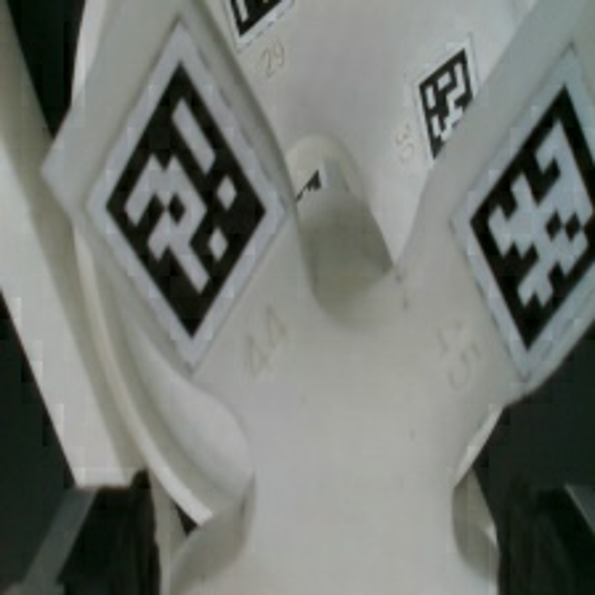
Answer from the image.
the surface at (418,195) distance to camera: 7.5in
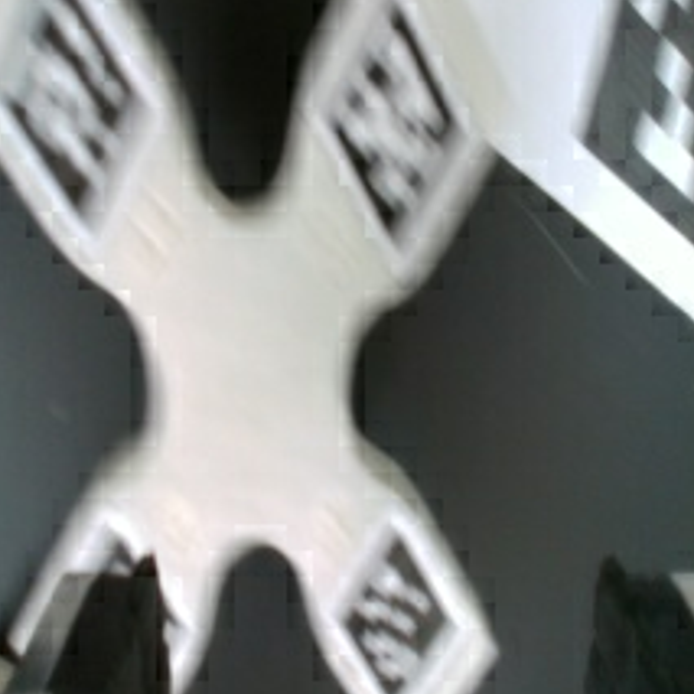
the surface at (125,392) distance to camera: 6.2in
